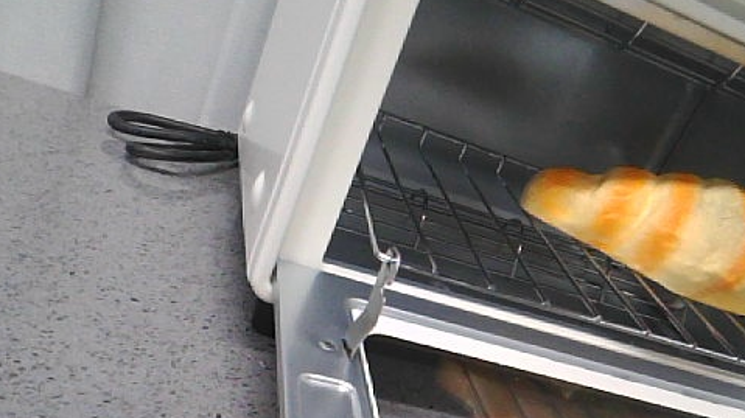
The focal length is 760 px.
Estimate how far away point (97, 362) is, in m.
0.275
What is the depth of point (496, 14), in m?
0.521
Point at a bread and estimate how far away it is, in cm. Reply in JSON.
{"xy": [689, 232], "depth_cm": 33.5}
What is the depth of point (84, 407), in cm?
25.2
